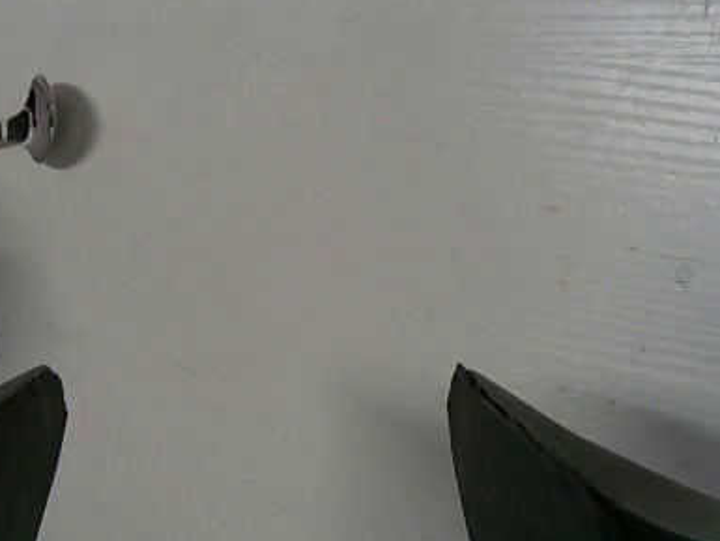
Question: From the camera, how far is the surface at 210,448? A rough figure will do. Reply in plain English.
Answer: The surface at 210,448 lies at roughly 30 centimeters from the camera.

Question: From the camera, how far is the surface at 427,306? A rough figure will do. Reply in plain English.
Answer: The surface at 427,306 lies at roughly 24 centimeters from the camera.

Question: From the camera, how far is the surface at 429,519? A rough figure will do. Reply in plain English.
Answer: The surface at 429,519 lies at roughly 24 centimeters from the camera.

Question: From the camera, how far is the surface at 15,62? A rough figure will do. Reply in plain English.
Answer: The surface at 15,62 lies at roughly 37 centimeters from the camera.

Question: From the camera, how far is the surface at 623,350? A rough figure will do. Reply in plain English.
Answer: The surface at 623,350 lies at roughly 21 centimeters from the camera.

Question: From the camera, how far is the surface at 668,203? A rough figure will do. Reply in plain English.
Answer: The surface at 668,203 lies at roughly 20 centimeters from the camera.

